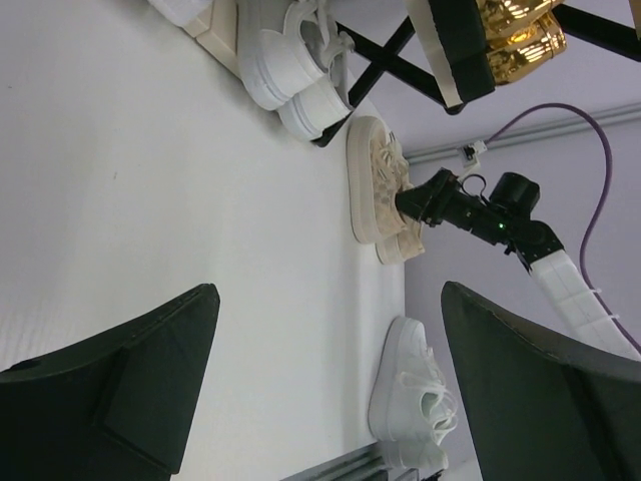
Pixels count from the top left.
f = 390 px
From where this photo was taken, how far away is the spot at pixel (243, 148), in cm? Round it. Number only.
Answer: 46
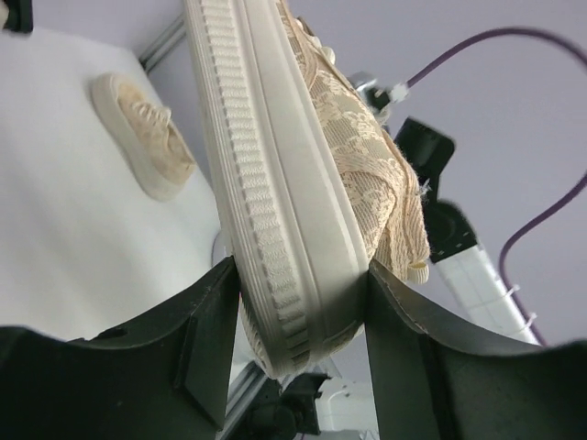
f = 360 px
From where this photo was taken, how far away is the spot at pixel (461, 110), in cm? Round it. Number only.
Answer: 66
